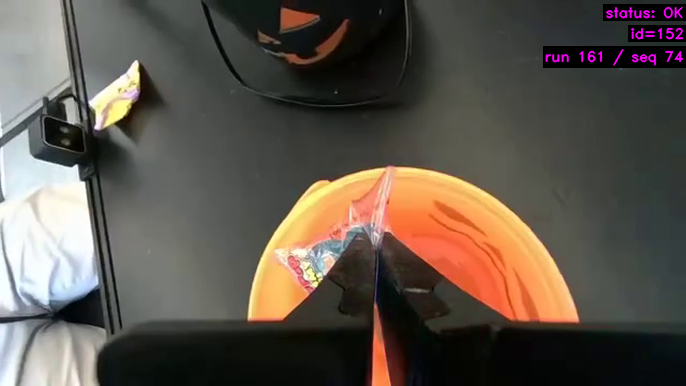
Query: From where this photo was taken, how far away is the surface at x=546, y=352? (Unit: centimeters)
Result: 3.5 cm.
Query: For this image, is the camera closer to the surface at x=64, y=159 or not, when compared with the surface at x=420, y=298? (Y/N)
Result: N.
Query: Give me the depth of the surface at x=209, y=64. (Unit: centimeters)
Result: 38.6 cm.
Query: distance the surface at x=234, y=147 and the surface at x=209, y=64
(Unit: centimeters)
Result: 11.0 cm.
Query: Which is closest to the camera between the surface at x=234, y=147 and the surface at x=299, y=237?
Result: The surface at x=299, y=237.
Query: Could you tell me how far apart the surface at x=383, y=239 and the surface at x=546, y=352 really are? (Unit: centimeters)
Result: 6.2 cm.
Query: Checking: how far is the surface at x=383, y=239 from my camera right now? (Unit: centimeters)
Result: 9.6 cm.
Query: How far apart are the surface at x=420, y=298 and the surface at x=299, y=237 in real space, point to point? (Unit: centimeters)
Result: 12.3 cm.
